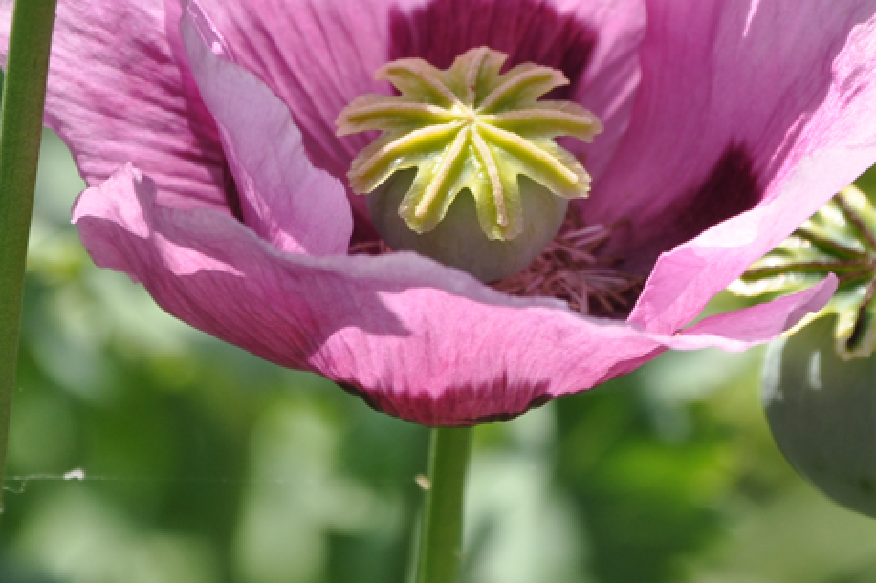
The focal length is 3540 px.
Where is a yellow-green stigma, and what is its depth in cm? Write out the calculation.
Location: (469, 157)
Edges: (335, 125), (590, 192)
Apparent size = sqrt((590 - 335)^2 + (192 - 125)^2) = 264 px
Physical size: about 2.8 cm
Distance from the camera = focal length * physical size / apparent size = 3540 * 2.8 / 264 = 37.5 cm
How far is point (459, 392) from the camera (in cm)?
35.1
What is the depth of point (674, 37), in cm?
39.1
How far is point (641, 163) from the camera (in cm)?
40.7
